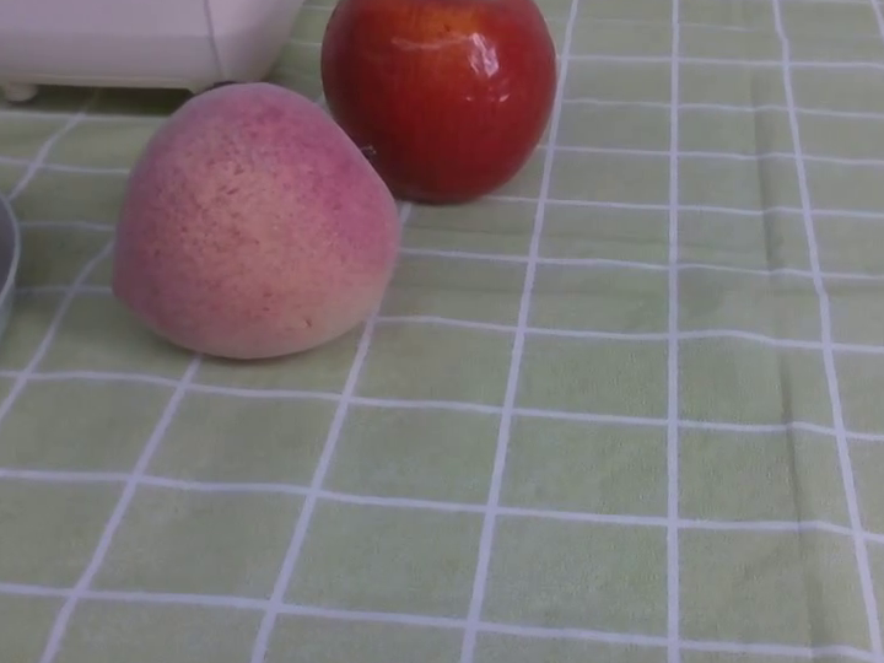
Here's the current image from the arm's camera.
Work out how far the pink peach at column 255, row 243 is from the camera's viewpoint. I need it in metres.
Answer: around 0.29 m
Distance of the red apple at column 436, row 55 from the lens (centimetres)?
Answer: around 36 cm
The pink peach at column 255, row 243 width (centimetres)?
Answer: around 7 cm
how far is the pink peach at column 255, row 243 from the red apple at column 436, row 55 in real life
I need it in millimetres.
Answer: around 104 mm
